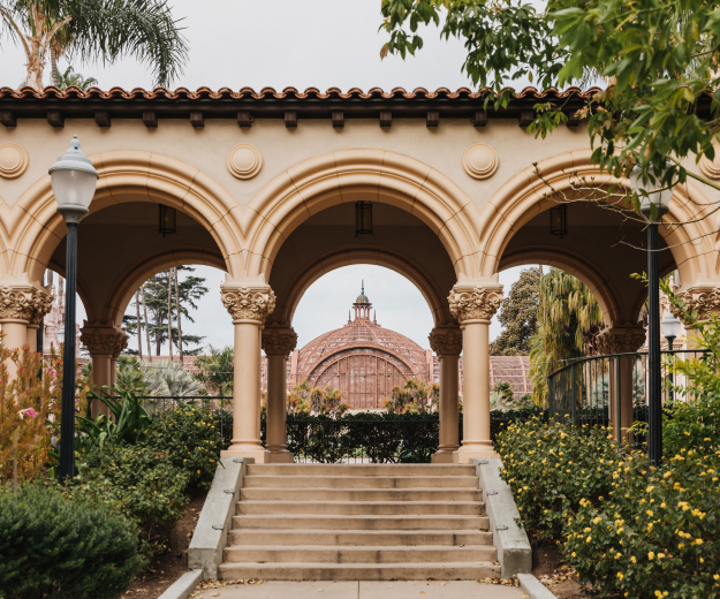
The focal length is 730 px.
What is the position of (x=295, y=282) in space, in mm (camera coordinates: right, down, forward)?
(-1352, -350, 15367)

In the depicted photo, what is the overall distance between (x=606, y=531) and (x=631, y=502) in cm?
43

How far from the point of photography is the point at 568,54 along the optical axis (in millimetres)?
8062

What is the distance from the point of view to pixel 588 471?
25.4 ft

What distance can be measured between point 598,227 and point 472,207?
510cm

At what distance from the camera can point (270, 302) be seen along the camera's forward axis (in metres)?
11.3

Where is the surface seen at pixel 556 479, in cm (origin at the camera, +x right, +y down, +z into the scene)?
(215, 197, 801)

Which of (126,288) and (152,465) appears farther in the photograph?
(126,288)

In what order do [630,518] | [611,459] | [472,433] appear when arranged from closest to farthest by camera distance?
[630,518], [611,459], [472,433]

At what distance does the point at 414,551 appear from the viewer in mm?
8469

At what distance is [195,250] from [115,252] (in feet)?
5.40

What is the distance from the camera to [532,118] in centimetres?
1121

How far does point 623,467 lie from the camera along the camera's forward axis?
721cm

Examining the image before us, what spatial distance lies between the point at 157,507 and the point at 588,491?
4564 millimetres

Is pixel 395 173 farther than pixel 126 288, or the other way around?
pixel 126 288

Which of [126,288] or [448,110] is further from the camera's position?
[126,288]

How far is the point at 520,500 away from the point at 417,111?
6023 mm

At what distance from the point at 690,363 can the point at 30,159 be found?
971 cm

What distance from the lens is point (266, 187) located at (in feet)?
37.1

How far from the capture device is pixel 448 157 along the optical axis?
1141 cm

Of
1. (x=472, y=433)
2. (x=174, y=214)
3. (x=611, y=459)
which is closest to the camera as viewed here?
(x=611, y=459)

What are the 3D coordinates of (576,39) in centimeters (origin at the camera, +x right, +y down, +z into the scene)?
(121, -146, 411)

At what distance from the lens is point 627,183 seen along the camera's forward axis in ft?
37.1
